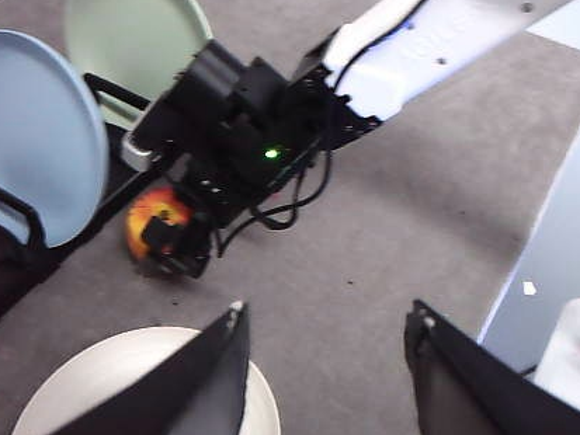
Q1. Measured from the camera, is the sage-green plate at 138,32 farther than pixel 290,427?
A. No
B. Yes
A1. B.

